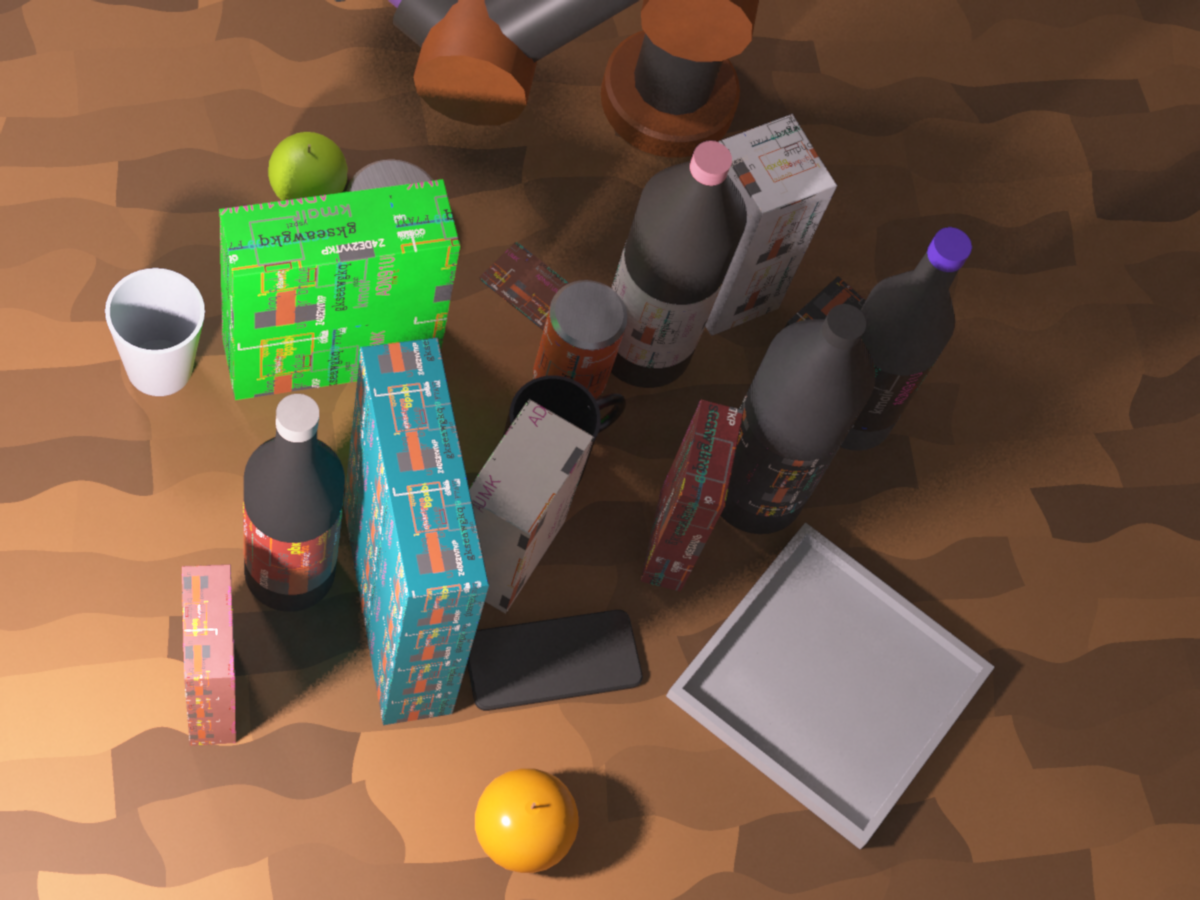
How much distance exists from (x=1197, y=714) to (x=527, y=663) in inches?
23.12

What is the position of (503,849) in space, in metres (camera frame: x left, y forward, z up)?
(0.075, 1.631, -0.309)

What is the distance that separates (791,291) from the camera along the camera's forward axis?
195.0 centimetres

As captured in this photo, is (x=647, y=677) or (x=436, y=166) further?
(x=436, y=166)

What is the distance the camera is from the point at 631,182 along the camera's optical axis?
1974 millimetres

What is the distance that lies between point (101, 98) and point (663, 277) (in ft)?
1.897

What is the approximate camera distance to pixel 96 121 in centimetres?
191.4

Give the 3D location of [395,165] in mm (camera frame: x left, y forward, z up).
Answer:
(184, 1902, 256)

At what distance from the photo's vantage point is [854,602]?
1824 millimetres

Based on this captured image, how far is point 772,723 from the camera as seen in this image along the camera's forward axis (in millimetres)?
1766

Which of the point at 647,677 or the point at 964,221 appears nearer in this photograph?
the point at 647,677

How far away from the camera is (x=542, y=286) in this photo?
6.272 ft

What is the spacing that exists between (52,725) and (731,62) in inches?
35.42

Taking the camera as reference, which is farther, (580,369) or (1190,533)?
(1190,533)

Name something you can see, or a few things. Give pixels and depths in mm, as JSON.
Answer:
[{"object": "box", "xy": [774, 218], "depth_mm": 1745}]

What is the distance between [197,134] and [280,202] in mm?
306

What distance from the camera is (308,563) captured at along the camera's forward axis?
1.657 m

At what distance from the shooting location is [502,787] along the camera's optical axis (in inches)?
64.71
